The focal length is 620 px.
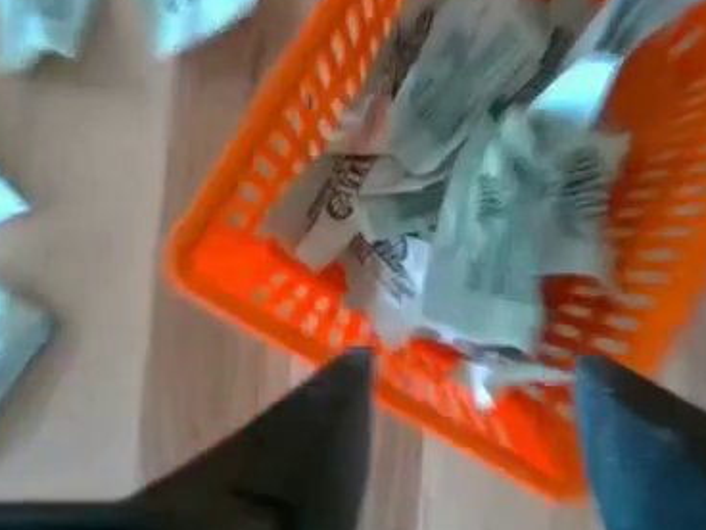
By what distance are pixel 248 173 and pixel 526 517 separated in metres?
0.140

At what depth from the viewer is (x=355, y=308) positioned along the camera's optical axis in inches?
6.40

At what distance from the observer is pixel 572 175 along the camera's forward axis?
15.8cm

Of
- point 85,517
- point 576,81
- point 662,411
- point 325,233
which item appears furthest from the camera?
point 325,233

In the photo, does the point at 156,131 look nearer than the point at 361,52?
No

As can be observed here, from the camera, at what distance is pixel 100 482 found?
0.196m

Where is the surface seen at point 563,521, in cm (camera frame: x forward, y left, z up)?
(19.7, -6.9, -8.5)

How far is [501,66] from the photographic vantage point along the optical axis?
0.168m

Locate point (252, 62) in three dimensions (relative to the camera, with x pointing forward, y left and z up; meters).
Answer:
(0.200, 0.031, 0.063)

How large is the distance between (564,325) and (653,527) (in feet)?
0.306

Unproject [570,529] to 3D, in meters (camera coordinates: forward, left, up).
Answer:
(0.197, -0.072, -0.087)

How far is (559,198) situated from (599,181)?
1.9 centimetres

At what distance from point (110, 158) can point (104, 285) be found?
39 mm

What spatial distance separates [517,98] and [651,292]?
63mm

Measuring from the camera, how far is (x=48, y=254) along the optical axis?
0.648 feet

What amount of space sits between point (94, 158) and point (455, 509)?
0.157 meters

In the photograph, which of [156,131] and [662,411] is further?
[156,131]

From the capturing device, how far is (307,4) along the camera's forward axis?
0.659 ft

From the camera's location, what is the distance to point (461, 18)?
17.2 centimetres

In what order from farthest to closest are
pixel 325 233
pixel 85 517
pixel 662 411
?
pixel 325 233 → pixel 662 411 → pixel 85 517

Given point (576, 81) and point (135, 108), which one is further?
point (135, 108)

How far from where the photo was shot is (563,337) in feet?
0.536

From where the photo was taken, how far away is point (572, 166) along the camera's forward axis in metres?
0.157
